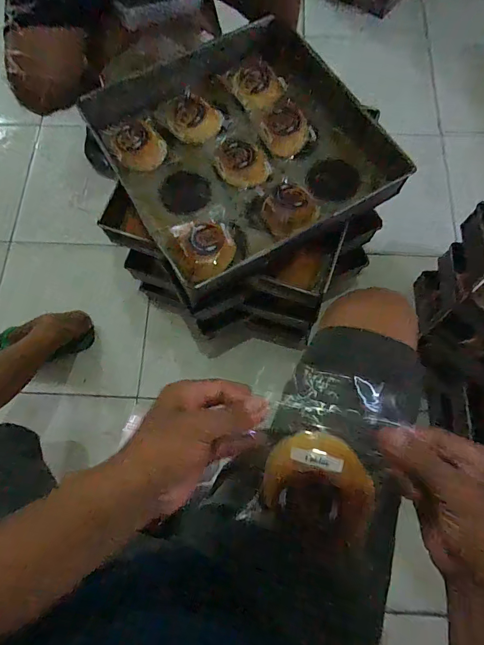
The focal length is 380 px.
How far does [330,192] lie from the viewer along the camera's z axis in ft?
2.207

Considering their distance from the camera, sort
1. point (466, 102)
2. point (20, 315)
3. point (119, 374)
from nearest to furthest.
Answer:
point (119, 374) < point (20, 315) < point (466, 102)

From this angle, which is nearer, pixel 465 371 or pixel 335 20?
pixel 465 371

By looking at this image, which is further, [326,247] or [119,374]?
[119,374]

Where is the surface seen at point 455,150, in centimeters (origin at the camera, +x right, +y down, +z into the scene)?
(86.6, -69.7, 152.7)

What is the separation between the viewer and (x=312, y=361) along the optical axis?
1.381ft

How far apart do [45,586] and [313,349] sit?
12.23 inches

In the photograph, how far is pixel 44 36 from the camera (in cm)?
69.1

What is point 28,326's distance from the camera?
0.839m

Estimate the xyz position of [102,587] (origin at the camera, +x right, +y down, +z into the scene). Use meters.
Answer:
(-0.102, 0.193, 0.275)

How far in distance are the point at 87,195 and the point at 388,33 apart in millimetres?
1219

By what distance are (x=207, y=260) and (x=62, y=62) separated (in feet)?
1.695

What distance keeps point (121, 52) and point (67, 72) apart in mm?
113

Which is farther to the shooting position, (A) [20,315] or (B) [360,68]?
(B) [360,68]

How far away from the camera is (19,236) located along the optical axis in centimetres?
105.7

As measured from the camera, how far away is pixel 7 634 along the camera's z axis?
0.244 meters

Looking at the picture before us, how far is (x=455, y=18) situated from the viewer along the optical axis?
1.415 metres

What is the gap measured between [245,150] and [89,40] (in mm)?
396

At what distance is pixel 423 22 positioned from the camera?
4.309 ft

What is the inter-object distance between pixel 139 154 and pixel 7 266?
2.077 ft

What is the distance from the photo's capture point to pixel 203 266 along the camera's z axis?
0.582 meters

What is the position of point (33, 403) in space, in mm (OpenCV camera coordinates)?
(-518, 200, 933)

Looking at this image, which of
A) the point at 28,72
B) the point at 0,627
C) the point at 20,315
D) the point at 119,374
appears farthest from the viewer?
the point at 20,315
